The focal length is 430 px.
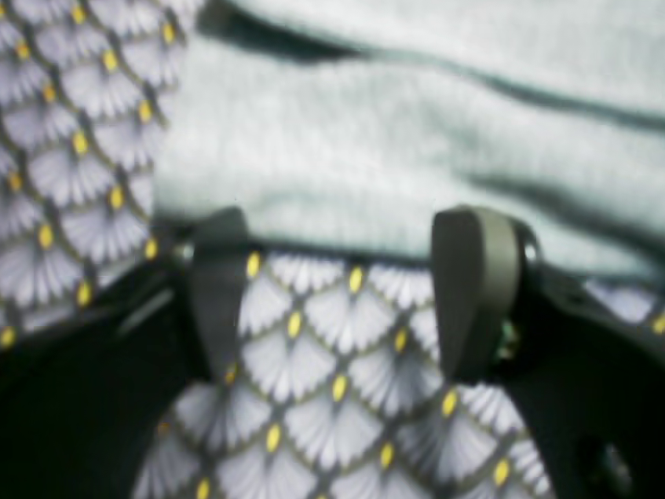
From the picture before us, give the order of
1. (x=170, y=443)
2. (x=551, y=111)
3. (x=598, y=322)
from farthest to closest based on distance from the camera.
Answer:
(x=551, y=111) → (x=170, y=443) → (x=598, y=322)

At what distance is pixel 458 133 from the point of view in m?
0.17

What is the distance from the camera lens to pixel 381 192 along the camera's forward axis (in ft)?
0.54

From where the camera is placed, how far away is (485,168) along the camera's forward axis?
0.17 meters

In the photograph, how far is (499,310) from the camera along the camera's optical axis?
8.2 cm

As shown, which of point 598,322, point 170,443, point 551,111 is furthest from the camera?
point 551,111

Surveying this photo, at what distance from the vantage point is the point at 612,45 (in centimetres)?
18.3

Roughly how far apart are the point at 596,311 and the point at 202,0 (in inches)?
7.93

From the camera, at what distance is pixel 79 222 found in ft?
0.54

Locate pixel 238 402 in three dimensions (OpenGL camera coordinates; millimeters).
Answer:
(-32, -52, -145)

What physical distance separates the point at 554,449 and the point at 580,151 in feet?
0.43

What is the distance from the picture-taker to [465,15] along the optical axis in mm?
187

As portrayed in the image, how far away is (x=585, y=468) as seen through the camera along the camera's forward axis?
0.07 meters

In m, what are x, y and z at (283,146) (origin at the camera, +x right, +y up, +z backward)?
(-0.020, 0.041, -0.171)

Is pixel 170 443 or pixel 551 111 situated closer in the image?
pixel 170 443

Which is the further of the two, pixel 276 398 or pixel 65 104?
pixel 65 104

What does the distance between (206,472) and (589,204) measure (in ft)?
0.55

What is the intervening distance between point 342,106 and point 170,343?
0.412 ft

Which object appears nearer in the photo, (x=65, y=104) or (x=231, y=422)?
(x=231, y=422)

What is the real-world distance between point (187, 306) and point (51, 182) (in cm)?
12.5

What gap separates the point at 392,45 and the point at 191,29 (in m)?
0.09

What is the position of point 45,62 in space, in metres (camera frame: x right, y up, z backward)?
(-0.122, 0.080, -0.186)

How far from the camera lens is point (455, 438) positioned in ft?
0.47
